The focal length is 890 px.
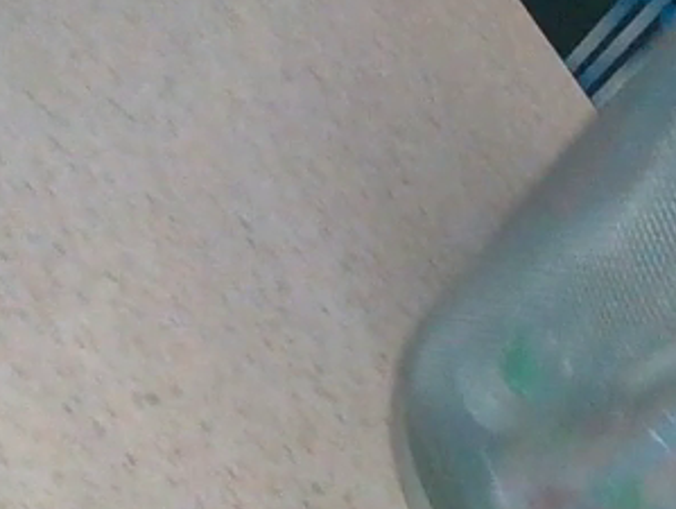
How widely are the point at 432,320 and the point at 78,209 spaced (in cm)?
18.0

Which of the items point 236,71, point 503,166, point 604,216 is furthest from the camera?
point 503,166

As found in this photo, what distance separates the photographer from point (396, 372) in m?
0.45

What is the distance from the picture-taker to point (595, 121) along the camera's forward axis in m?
0.31

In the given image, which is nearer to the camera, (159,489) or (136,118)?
(159,489)

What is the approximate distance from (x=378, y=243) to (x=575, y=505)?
216 mm

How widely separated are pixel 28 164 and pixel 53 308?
8.1 centimetres

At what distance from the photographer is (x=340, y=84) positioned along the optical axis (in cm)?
55.6

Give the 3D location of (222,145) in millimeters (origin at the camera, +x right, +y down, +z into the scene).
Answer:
(-64, -60, 490)

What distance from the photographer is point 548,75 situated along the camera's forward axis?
2.157ft

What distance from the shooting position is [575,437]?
299 mm

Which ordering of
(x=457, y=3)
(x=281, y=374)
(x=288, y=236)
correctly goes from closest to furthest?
1. (x=281, y=374)
2. (x=288, y=236)
3. (x=457, y=3)

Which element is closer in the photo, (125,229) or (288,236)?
(125,229)

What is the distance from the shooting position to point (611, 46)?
643mm

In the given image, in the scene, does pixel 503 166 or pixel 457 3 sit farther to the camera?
pixel 457 3

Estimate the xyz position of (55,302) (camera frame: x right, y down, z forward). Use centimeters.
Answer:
(-12.8, 2.2, 39.9)

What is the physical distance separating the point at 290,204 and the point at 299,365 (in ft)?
0.32

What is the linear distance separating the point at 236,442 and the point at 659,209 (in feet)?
0.73

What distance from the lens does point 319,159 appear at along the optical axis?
1.691ft

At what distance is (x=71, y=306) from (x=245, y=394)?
89 millimetres

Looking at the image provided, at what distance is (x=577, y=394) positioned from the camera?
29.2cm

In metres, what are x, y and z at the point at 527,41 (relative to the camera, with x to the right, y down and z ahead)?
(0.143, -0.160, 0.670)

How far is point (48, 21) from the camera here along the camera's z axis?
1.598ft
